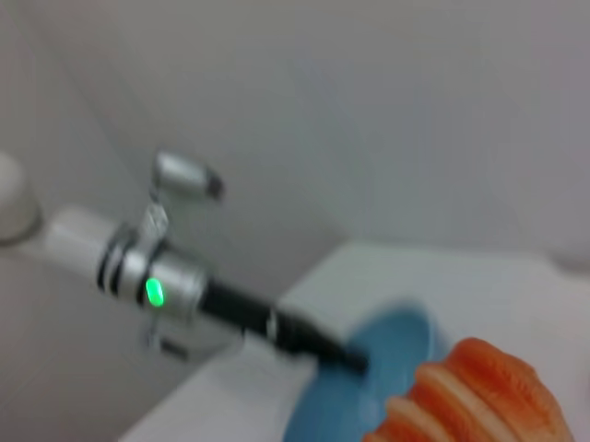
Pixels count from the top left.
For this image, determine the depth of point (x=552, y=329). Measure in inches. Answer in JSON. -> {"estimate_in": 19.6}
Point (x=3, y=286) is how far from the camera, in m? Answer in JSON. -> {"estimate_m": 1.085}
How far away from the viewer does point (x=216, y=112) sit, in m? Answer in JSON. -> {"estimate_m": 0.907}
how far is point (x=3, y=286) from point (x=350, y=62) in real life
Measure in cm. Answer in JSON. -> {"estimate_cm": 83.0}
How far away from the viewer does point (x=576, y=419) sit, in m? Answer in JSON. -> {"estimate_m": 0.410}
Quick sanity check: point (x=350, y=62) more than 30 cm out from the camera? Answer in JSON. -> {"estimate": true}
